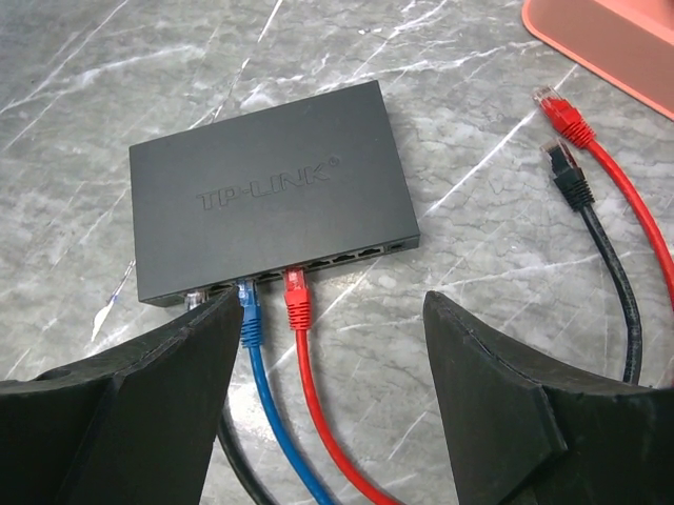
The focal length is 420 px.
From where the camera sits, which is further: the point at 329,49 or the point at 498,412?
the point at 329,49

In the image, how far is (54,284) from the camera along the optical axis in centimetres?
26.7

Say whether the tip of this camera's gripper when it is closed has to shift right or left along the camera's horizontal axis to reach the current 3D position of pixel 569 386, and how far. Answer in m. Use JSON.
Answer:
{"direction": "right", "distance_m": 0.042}

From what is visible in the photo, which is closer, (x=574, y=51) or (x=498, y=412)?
(x=498, y=412)

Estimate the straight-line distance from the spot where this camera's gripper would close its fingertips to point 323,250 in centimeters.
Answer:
7.6

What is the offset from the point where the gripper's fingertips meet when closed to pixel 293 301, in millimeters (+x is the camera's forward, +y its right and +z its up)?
(76, -23, -9)

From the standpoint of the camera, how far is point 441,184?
250mm

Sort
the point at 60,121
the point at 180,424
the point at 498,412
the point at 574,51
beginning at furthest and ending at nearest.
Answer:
the point at 60,121 > the point at 574,51 > the point at 180,424 > the point at 498,412

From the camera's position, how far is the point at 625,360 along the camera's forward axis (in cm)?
21.2

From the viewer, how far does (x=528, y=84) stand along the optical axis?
0.852ft

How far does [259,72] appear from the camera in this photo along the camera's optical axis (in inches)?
11.37

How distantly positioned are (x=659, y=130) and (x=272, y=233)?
0.233 meters

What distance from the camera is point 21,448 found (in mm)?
55

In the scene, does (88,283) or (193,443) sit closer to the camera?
(193,443)

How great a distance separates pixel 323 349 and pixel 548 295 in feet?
0.417

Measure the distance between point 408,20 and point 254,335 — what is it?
0.762 ft

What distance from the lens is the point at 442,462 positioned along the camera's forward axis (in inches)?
8.29

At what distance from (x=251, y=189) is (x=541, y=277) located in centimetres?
17.0

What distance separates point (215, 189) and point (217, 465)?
15.3 centimetres

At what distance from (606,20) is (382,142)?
0.141 metres

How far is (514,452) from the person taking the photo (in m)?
0.068

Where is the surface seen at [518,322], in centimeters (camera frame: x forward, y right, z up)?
(22.4, 9.4, -3.9)

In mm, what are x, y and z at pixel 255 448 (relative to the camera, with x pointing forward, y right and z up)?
(224, -49, -108)

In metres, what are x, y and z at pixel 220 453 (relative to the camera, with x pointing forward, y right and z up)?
(0.226, -0.068, -0.112)

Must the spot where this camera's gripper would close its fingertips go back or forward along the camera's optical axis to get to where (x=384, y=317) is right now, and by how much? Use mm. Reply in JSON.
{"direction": "forward", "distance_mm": 84}

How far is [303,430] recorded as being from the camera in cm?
22.3

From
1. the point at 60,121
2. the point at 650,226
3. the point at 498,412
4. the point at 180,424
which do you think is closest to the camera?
the point at 498,412
